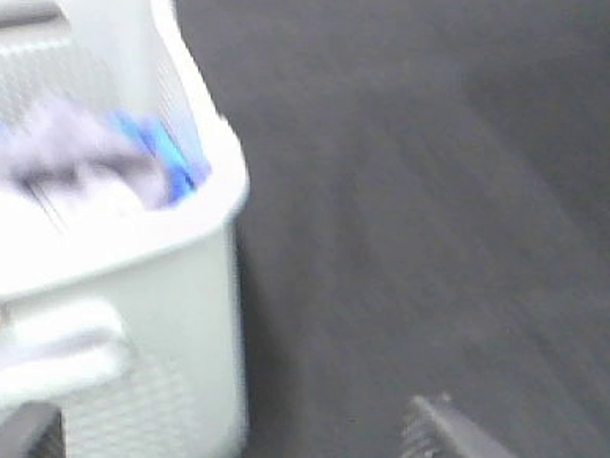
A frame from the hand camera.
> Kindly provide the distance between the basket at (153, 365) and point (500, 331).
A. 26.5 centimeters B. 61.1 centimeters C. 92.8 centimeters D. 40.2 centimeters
A.
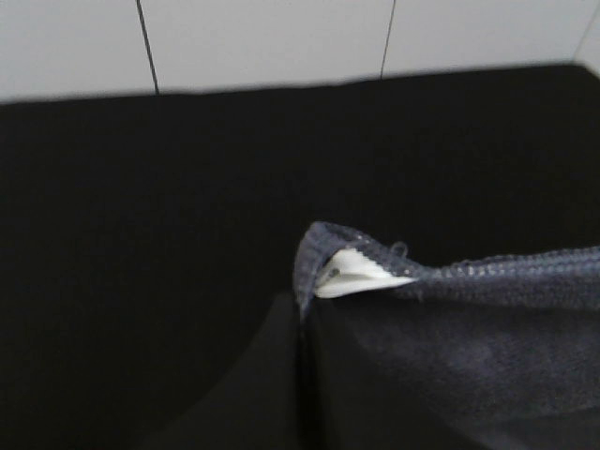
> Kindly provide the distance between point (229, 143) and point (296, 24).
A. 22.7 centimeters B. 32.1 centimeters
A.
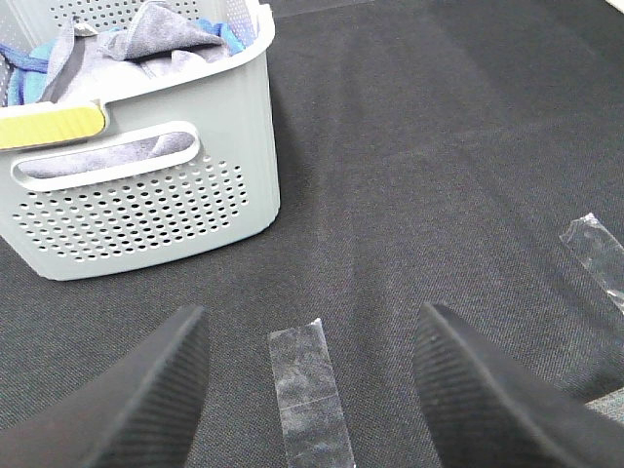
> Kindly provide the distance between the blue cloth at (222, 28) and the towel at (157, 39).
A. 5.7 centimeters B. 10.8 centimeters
B.
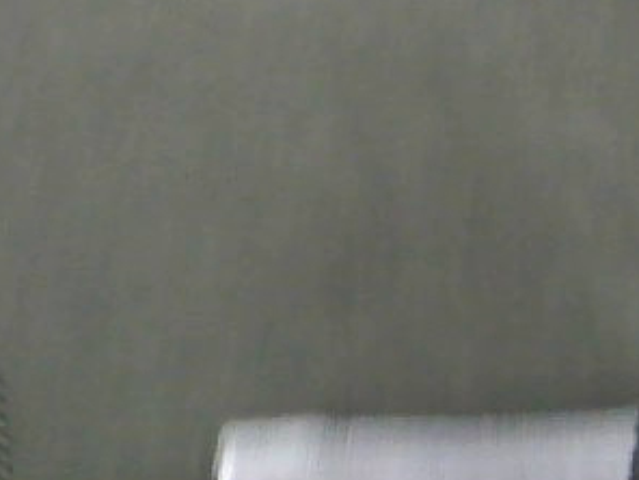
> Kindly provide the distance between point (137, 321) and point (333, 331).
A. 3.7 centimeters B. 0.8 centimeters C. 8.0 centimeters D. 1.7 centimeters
C.
